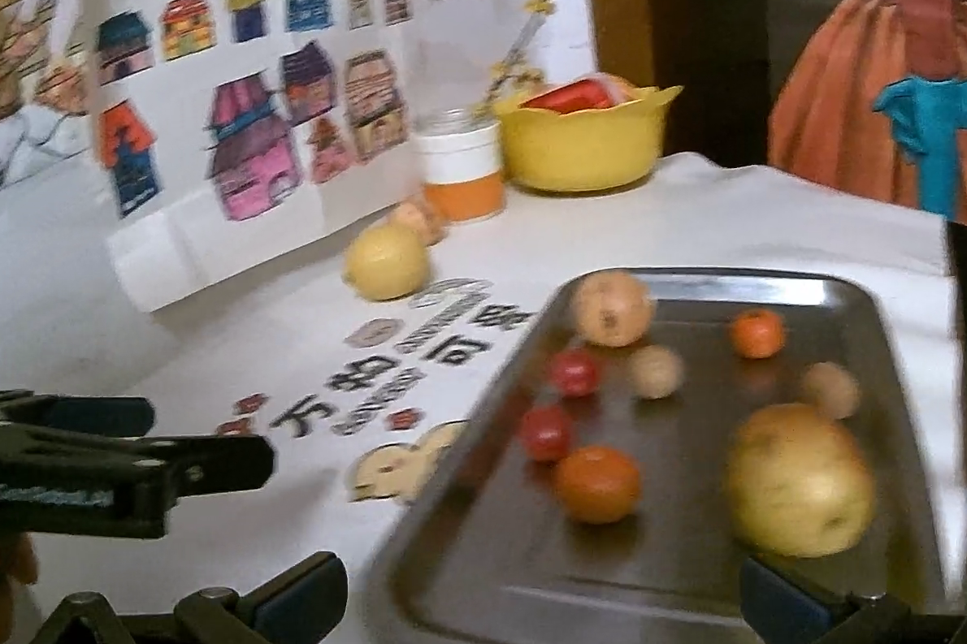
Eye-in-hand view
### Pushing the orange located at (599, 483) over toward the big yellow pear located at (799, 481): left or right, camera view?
right

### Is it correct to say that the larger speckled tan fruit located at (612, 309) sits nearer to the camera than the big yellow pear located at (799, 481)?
no

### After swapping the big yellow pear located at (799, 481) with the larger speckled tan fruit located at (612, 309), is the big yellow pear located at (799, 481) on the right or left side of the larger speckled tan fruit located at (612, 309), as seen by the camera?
left

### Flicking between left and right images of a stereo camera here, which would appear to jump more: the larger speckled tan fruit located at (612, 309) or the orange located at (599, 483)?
the orange

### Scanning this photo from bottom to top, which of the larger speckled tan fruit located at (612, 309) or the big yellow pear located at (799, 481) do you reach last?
the larger speckled tan fruit

